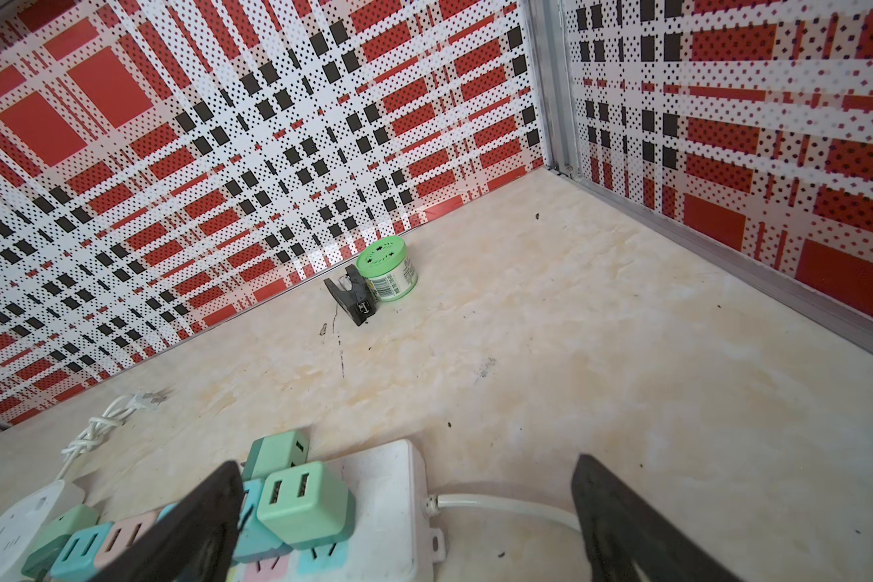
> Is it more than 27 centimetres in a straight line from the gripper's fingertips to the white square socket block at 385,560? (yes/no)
no
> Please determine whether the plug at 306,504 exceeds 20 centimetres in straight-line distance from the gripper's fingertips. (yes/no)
no
